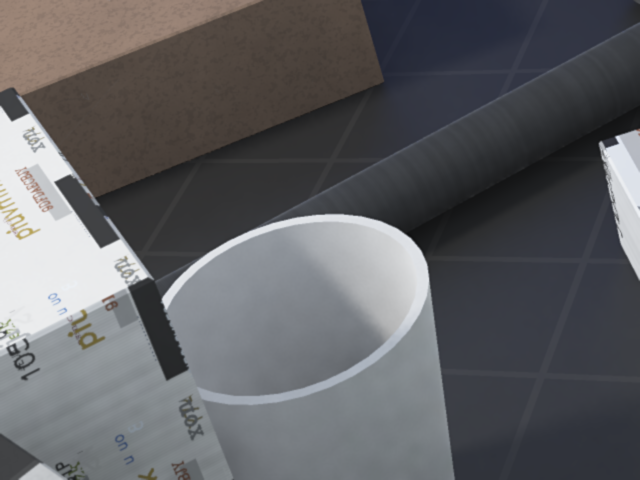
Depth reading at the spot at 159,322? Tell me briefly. The spot at 159,322 is at a depth of 0.377 meters.
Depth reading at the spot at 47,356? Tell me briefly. The spot at 47,356 is at a depth of 0.370 meters.
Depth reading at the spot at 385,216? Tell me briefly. The spot at 385,216 is at a depth of 0.642 meters.
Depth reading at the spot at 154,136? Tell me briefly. The spot at 154,136 is at a depth of 0.720 meters.
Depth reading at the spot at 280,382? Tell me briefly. The spot at 280,382 is at a depth of 0.548 meters.
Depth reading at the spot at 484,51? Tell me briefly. The spot at 484,51 is at a depth of 0.737 meters.
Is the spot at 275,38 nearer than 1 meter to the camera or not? Yes.
